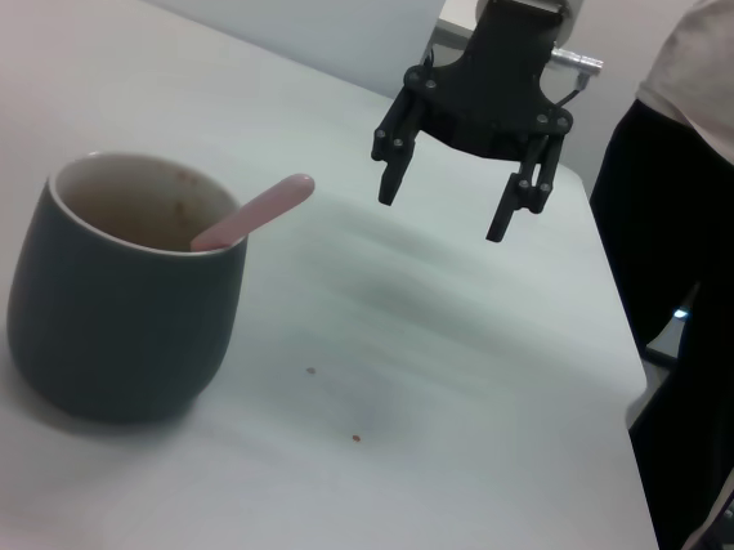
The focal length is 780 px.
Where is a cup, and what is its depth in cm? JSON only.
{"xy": [120, 316], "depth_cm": 28.1}
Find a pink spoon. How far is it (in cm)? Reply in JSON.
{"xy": [294, 188], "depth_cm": 27.0}
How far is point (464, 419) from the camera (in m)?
0.399
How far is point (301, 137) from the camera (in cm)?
64.9
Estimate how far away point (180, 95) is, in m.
0.635
